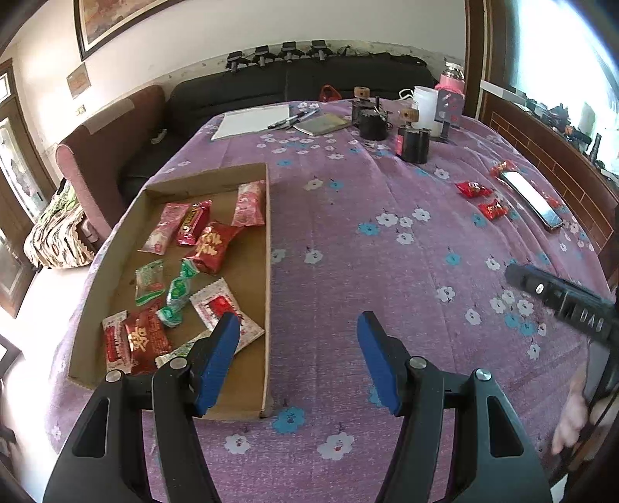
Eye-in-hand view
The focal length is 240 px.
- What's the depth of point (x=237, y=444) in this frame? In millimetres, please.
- It's roughly 132 millimetres from the lens.
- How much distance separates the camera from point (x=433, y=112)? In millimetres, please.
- Roughly 379 millimetres.
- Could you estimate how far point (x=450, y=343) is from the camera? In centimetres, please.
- It's about 16.7 centimetres away.
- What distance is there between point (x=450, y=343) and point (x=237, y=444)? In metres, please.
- About 0.193 metres apart.
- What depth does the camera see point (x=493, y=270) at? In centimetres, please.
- Maybe 20.7 centimetres.
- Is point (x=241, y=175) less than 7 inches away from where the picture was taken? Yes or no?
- no
